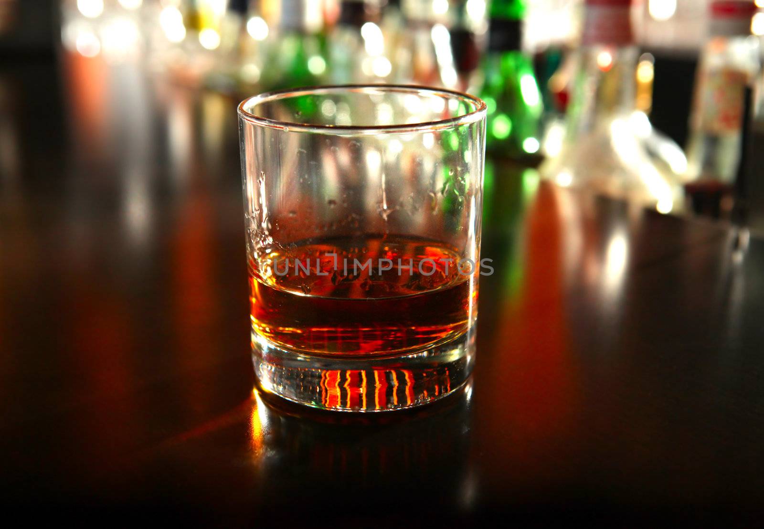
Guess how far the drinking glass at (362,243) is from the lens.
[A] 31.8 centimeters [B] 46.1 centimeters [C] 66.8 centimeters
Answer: [B]
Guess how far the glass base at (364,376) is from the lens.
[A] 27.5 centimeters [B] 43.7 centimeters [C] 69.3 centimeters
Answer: [B]
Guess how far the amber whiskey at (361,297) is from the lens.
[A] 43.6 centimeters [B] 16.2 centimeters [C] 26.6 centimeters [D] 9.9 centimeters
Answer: [A]
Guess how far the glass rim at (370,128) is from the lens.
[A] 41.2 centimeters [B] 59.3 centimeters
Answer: [A]
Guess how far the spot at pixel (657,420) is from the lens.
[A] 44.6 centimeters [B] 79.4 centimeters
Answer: [A]
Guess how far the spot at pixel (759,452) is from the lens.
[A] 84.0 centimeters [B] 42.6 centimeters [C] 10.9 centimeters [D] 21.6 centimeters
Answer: [B]
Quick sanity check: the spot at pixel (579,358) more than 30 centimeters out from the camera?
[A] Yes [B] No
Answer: [A]
